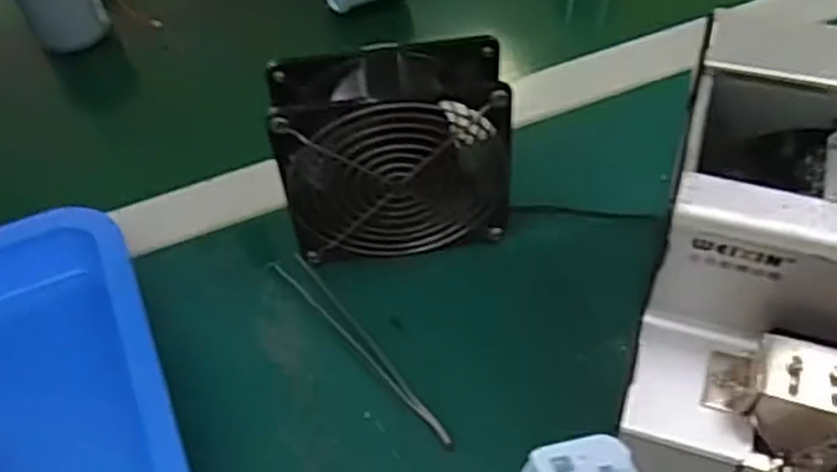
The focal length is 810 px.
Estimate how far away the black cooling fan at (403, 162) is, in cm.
43.6
